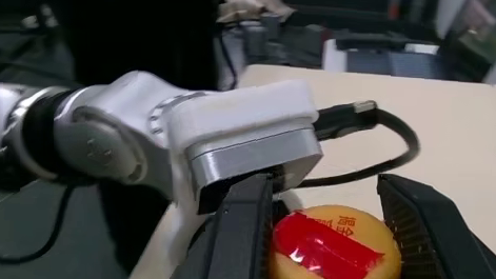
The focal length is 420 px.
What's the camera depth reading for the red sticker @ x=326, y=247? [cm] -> 8.0 cm
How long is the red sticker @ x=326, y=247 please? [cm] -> 2.1 cm
